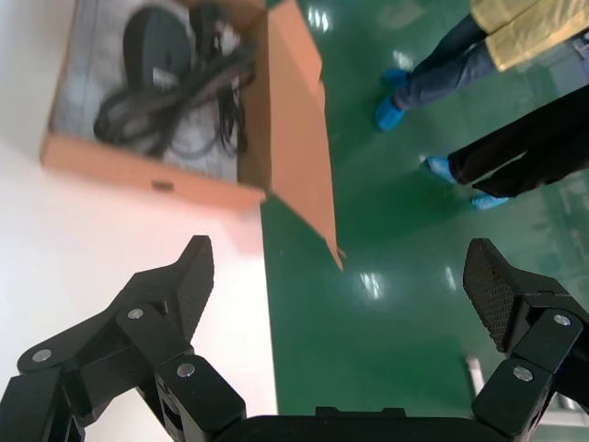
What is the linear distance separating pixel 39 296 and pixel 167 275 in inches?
9.01

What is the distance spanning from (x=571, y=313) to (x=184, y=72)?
0.357m

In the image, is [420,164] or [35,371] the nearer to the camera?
[35,371]

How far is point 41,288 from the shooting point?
29.5cm

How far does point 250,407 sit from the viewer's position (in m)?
0.353

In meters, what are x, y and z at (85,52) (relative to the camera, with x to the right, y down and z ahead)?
(-0.177, -0.143, 0.350)

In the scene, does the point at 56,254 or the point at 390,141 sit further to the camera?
the point at 390,141

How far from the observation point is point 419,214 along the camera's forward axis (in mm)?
1690

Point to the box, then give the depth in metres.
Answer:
(155, 175), 0.329 metres

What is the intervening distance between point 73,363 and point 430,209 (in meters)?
1.776

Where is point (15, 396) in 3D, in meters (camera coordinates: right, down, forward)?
(-0.053, 0.033, 0.078)

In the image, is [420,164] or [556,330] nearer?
[556,330]

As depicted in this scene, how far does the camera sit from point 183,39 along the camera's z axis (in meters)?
0.376

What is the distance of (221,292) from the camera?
1.209 ft

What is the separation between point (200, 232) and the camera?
37.5 cm

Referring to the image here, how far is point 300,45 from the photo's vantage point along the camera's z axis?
51.6 centimetres

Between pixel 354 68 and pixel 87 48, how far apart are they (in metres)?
1.559

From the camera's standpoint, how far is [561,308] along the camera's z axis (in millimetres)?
101
